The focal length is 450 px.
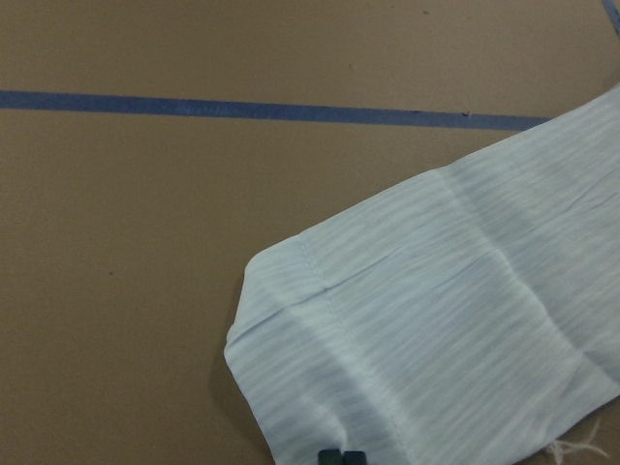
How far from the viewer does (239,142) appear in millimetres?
212

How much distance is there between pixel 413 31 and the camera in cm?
26.5

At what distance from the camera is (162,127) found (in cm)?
20.8

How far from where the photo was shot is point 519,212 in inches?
8.67

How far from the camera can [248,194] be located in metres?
0.201

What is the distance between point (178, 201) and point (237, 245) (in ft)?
0.107

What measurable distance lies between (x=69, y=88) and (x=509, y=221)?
216mm

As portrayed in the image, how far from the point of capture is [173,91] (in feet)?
0.714

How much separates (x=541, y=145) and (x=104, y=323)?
230 mm

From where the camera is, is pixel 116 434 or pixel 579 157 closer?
pixel 116 434

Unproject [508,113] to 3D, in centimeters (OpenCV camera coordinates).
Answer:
(11.0, -6.8, 25.1)

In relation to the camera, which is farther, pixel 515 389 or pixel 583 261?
pixel 583 261

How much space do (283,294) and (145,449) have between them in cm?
7.2

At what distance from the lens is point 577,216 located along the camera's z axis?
0.225 meters

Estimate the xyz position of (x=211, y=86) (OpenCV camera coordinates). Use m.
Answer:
(-0.049, -0.073, 0.223)

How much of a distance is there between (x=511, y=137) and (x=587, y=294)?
9.0 cm

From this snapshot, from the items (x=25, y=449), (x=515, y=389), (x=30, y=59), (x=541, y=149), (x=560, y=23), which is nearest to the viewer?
(x=25, y=449)

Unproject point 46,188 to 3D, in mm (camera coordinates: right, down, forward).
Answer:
(-109, -19, 186)

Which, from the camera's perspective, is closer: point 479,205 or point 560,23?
point 479,205

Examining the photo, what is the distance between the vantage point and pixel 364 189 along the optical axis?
21.3 cm

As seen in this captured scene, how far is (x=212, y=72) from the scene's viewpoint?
0.226 metres

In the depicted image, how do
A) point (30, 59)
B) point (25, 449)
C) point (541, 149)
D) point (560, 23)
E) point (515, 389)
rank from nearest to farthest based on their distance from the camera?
1. point (25, 449)
2. point (515, 389)
3. point (30, 59)
4. point (541, 149)
5. point (560, 23)

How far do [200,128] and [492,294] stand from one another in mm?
153
